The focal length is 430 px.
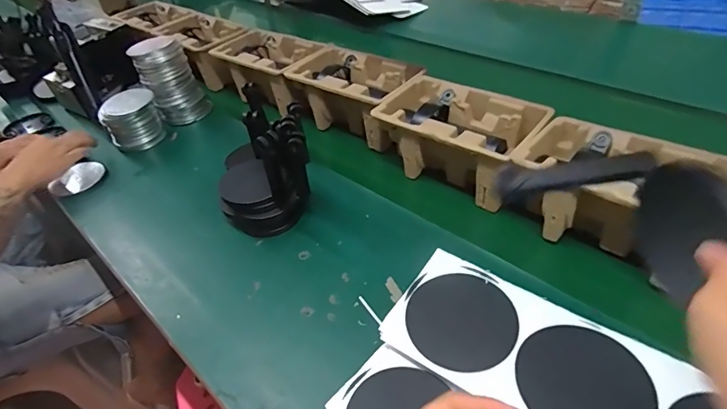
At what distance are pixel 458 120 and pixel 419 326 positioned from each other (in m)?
0.39

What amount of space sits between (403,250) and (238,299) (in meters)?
0.22

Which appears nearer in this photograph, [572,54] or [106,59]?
[106,59]

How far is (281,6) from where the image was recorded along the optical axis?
140.4cm

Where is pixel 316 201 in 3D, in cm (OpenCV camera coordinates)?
(-7.3, -0.5, 65.2)

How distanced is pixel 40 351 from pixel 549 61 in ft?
4.45

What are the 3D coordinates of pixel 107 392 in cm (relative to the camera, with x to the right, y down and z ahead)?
(-62.5, 45.8, 101.2)

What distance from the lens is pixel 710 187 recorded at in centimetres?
26.2

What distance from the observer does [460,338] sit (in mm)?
368

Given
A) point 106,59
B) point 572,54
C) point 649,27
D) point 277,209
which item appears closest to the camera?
point 277,209

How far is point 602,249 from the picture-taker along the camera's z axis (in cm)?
54.9

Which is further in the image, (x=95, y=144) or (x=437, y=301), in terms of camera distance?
(x=95, y=144)

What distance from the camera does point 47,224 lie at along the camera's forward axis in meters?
1.05

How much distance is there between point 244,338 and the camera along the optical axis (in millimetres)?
494

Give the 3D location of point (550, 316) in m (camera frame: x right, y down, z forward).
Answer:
(0.160, 0.097, 0.373)

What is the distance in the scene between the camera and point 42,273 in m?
0.82

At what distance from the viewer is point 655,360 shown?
339 mm

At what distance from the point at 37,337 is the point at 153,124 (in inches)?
17.67

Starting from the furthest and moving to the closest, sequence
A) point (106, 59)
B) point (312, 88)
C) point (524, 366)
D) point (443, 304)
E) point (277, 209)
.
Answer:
point (106, 59)
point (312, 88)
point (277, 209)
point (443, 304)
point (524, 366)

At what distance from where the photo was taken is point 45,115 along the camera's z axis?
94.8cm

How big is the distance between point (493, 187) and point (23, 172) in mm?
744

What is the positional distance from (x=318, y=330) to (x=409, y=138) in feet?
1.00
